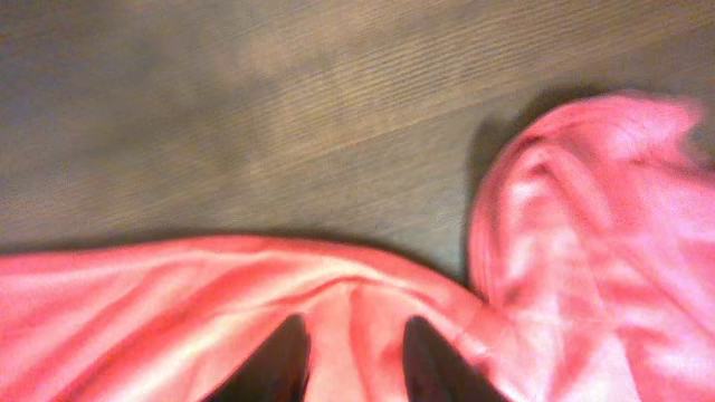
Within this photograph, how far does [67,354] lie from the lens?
192mm

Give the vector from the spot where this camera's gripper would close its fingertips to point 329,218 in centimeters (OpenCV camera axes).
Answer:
(-1.3, -2.5, 9.4)

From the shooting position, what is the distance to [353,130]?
188mm

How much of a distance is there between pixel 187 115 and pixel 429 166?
0.13 meters

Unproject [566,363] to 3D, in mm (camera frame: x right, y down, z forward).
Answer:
(105, 81, 178)

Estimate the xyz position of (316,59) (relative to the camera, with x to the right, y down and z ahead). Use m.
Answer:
(-0.019, -0.073, 0.187)

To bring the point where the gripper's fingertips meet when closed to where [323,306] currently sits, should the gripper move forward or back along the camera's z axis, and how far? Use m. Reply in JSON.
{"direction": "forward", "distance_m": 0.094}

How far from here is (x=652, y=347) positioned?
0.578 feet

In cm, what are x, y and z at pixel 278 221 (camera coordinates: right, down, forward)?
(-3.9, 1.1, 19.0)

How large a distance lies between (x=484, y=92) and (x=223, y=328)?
183mm

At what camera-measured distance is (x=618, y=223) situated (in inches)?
6.83

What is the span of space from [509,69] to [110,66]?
20.9 centimetres

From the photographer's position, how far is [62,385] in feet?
0.63

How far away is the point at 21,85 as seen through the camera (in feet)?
0.62

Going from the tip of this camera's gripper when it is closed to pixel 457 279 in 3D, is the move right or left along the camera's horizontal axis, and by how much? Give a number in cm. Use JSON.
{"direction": "right", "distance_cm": 5.4}

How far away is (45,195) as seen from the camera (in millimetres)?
191

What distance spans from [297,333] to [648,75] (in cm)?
21.5

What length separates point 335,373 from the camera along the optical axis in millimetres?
190

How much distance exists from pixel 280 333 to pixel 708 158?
0.22 m

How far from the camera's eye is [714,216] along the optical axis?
6.79 inches

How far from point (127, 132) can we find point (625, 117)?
252 millimetres

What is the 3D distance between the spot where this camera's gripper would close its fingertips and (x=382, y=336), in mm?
101
